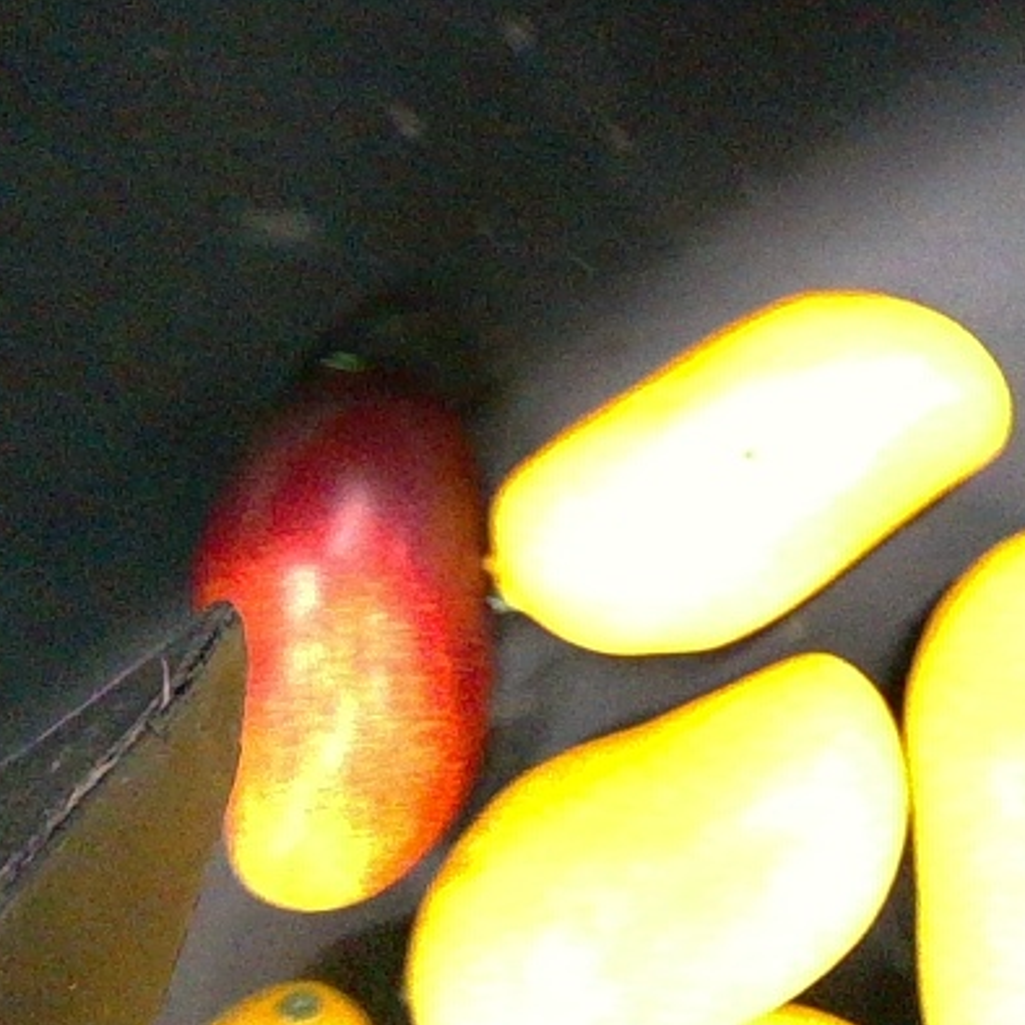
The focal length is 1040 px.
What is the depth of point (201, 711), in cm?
8.8
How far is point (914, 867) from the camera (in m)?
0.246
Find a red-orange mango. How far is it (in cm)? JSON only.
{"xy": [352, 664], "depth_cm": 21.1}
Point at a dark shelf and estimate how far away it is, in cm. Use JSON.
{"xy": [141, 94], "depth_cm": 28.2}
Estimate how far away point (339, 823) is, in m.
0.206
